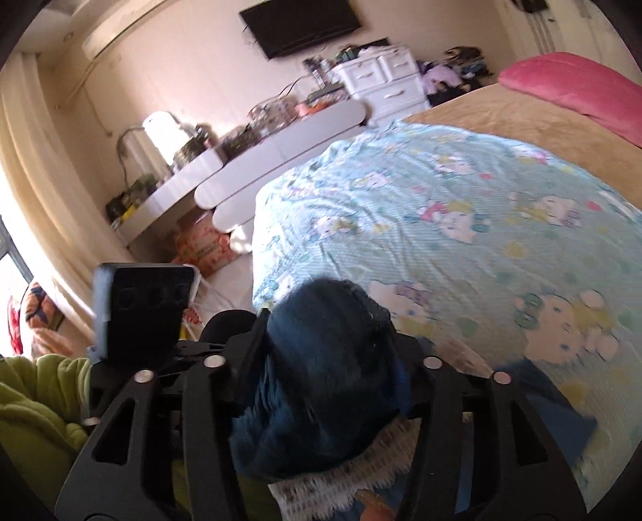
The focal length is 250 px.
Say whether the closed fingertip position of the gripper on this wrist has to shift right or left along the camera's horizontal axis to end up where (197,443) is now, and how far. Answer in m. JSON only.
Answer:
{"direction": "left", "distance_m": 0.031}

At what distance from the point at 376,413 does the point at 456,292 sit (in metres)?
0.20

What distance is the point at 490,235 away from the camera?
275mm

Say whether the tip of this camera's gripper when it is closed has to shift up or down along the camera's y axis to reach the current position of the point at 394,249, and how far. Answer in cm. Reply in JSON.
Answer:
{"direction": "up", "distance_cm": 4.5}

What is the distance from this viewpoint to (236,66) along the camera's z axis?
1.33 meters

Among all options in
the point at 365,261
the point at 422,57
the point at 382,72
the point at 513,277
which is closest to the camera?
the point at 513,277

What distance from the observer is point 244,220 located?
60.87 inches

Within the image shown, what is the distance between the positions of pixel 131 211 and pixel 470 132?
1.90 meters

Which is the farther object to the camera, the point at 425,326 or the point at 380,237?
the point at 380,237

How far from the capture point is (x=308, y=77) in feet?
4.80

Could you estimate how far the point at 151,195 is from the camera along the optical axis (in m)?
1.29

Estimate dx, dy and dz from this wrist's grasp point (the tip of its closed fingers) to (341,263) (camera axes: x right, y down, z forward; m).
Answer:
(0.031, -0.025, 0.249)

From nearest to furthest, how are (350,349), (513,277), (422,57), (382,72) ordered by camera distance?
(350,349), (513,277), (382,72), (422,57)

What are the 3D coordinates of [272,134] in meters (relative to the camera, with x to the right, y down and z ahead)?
(-0.310, -0.774, 1.427)

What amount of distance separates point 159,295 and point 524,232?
41.7 centimetres

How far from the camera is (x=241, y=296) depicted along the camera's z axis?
1.35 metres

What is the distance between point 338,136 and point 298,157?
0.29 meters

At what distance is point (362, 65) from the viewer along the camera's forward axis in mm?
1255

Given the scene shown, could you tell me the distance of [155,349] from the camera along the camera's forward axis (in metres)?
0.17

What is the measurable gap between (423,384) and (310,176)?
0.72m

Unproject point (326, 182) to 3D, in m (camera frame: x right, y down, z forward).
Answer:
(0.014, -0.195, 0.641)

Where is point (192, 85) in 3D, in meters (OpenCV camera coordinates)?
(-0.953, -1.270, 1.330)

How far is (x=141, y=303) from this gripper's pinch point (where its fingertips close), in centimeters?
14.3

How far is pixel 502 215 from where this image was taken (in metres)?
0.29

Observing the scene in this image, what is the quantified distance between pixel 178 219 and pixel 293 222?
157.1cm

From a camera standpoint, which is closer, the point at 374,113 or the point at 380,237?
the point at 380,237

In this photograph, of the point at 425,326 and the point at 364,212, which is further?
the point at 364,212
